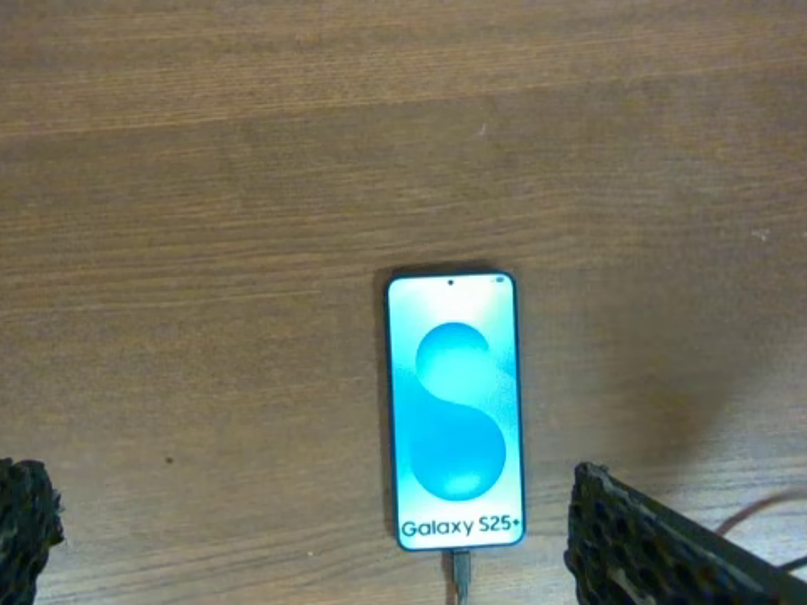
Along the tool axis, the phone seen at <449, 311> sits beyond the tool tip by 8.2 in.
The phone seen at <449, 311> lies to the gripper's right.
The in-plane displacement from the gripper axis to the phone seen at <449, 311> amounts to 2.9 in to the right and 2.7 in down.
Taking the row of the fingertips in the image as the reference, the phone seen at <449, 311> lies above it.
